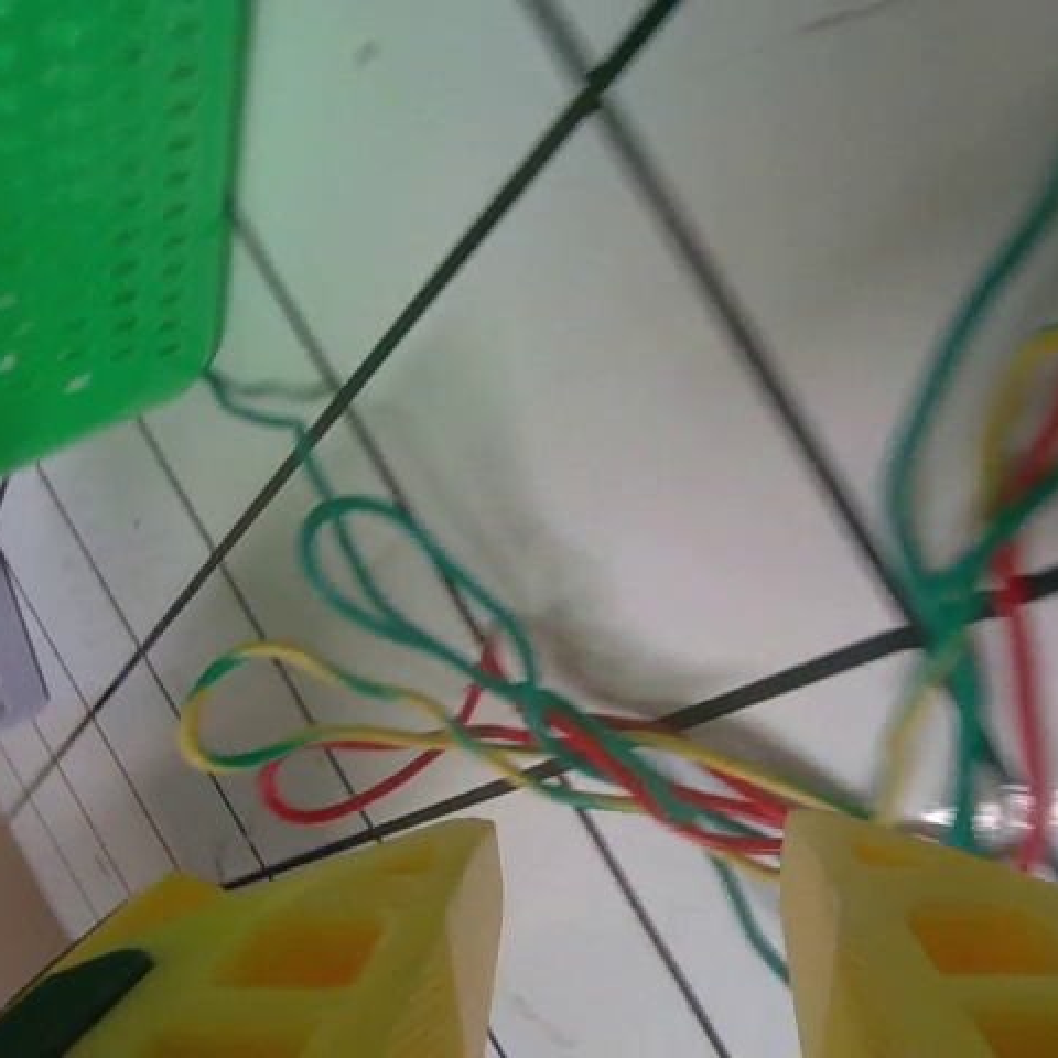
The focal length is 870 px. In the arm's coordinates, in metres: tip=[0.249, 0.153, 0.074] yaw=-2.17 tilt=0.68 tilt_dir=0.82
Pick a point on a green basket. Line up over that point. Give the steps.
Green basket: at (76, 120)
Spot straight below the gripper: (885, 633)
Gap right in the image: about -0.136 m
Gap up in the image: about 0.083 m
Image right, in the arm's axes = (cos(yaw), sin(yaw)) = (cos(-2.17), sin(-2.17)) = (-0.564, -0.826)
Image up, in the arm's axes = (-sin(yaw), cos(yaw)) = (0.826, -0.564)
Move = gap right * image right + gap up * image up = -0.136 * (-0.564, -0.826) + 0.083 * (0.826, -0.564) = (0.145, 0.066) m
Goal = tip + move = (0.249, 0.153) + (0.145, 0.066) = (0.394, 0.219) m
Length of the move = sqrt(0.145^2 + 0.066^2) = 0.159 m
Lined up before moving (within 0.02 m)? 0.159 >= 0.02, so no
